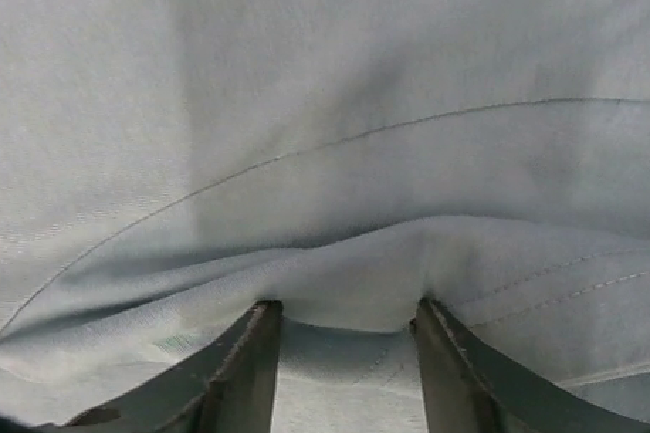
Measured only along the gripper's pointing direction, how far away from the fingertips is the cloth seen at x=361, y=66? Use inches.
About 1.5 in.
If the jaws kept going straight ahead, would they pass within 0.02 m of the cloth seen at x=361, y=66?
No.
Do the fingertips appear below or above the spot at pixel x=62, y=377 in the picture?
Above.
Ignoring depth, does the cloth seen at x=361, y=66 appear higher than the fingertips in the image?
Yes.
